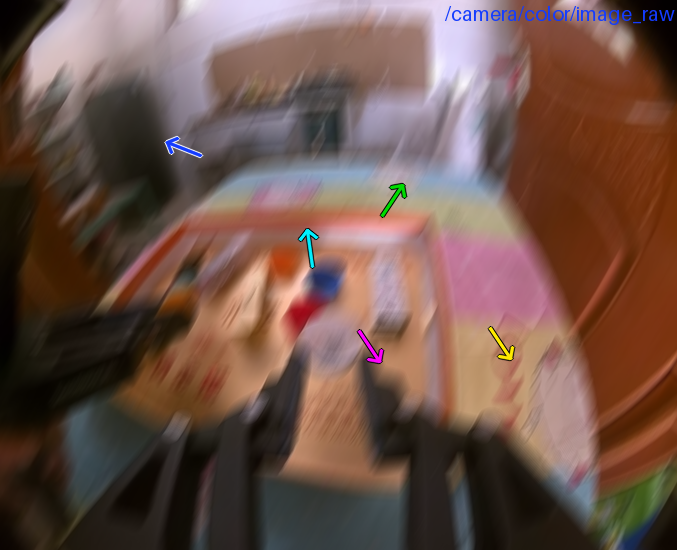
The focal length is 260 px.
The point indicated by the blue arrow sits 200.6 centimeters from the camera.
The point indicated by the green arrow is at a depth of 38.8 centimeters.
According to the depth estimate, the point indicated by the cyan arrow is 27.4 centimeters from the camera.
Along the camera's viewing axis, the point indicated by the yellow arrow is 16.2 centimeters out.
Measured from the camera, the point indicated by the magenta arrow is 17.1 centimeters away.
